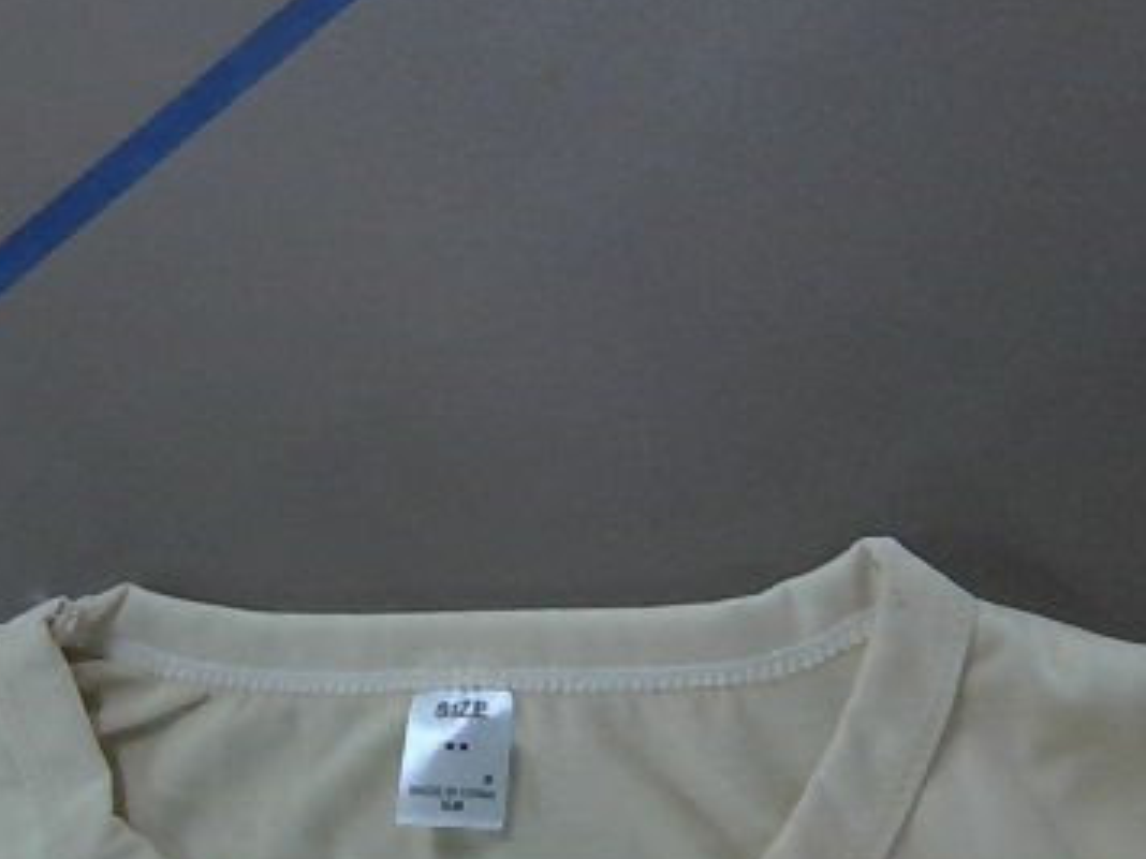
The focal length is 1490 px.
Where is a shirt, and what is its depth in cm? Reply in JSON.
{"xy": [861, 857], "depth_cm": 27.0}
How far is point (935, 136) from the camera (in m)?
0.295
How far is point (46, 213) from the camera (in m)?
0.331
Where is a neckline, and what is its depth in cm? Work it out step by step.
Position in the image: (873, 596)
Endpoints: (36, 814), (932, 759)
Size in pixels = sqrt((932 - 36)^2 + (814 - 759)^2) = 898 px
Actual size: about 17.6 cm
Distance = focal length * actual size / size in pixels = 1490 * 17.6 / 898 = 29.2 cm
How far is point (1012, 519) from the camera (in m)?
0.278
